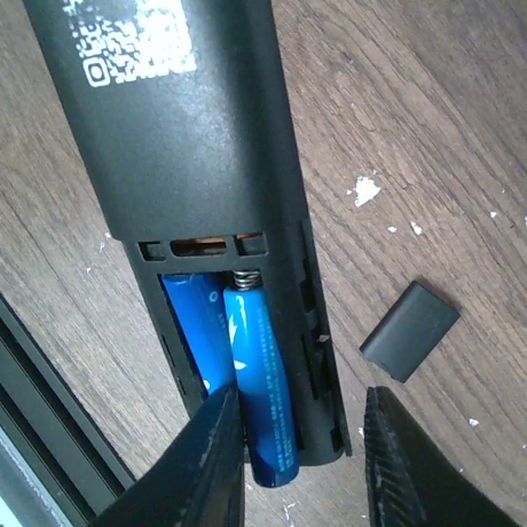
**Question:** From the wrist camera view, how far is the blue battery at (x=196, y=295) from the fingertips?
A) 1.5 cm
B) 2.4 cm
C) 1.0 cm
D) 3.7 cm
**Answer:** D)

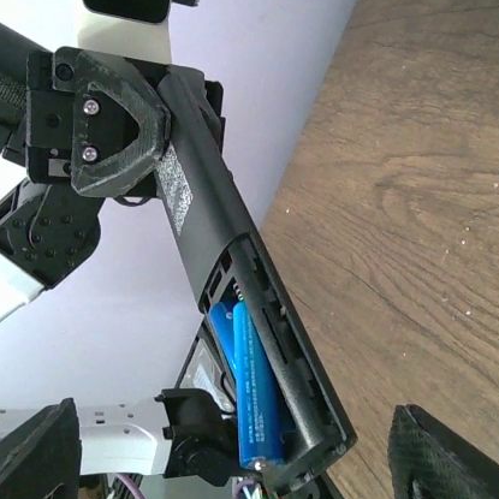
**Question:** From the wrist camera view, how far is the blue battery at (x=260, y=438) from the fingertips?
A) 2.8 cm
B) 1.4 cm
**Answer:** B)

